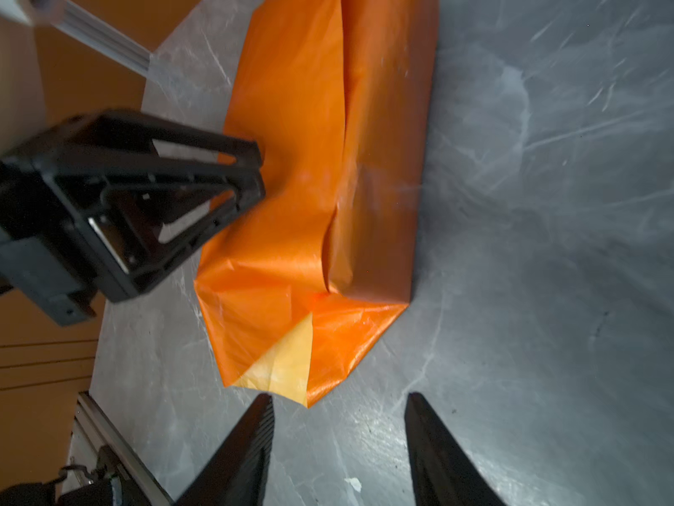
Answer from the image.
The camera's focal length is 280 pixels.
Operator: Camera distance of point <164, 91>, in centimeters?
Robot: around 56.3 cm
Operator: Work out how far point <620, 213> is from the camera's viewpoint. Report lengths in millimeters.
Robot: around 132 mm
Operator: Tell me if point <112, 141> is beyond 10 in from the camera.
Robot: no
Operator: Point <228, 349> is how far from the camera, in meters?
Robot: around 0.220 m
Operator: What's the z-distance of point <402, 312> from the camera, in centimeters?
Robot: around 19.1 cm
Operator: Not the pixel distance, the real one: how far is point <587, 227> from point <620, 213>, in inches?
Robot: around 0.5 in
